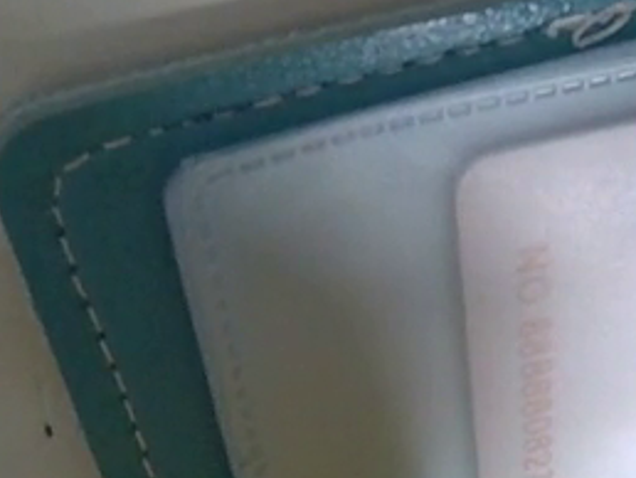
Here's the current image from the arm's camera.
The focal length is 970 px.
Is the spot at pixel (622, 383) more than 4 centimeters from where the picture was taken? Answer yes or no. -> Yes
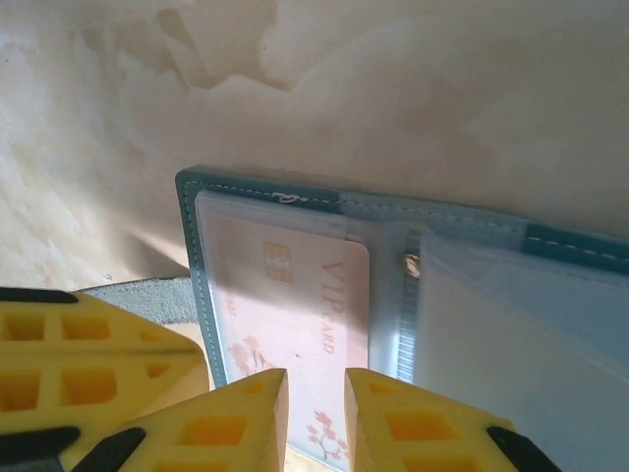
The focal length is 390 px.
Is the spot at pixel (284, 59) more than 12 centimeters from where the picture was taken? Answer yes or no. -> No
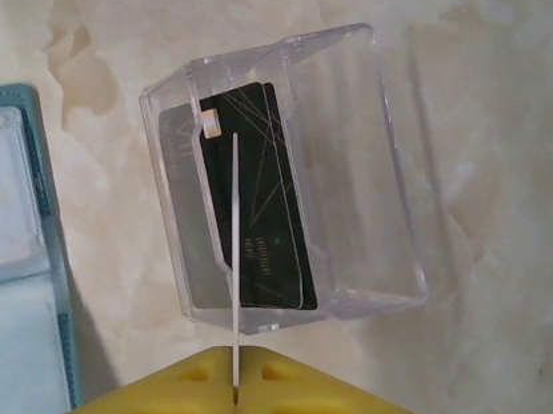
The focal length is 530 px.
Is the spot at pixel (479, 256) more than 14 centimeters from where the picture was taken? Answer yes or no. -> Yes
